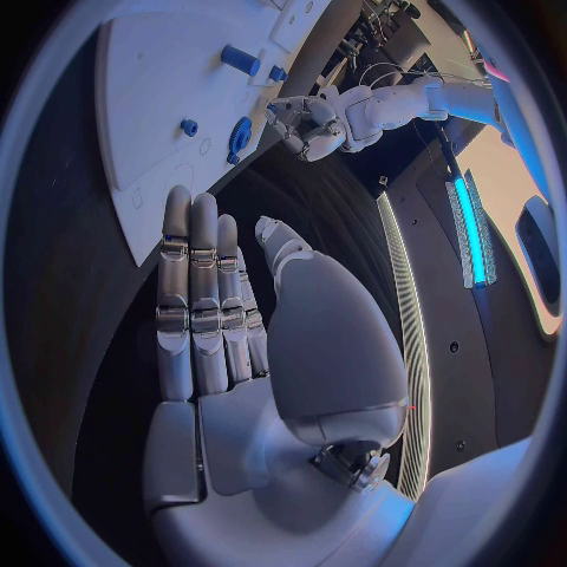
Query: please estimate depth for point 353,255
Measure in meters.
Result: 1.186 meters
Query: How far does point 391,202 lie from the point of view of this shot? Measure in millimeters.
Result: 2180 millimeters
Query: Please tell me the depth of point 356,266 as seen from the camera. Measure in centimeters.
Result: 115.7 centimeters
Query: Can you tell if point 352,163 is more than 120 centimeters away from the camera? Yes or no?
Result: yes
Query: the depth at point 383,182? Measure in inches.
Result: 93.0 inches
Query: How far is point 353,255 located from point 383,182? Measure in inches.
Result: 87.7 inches
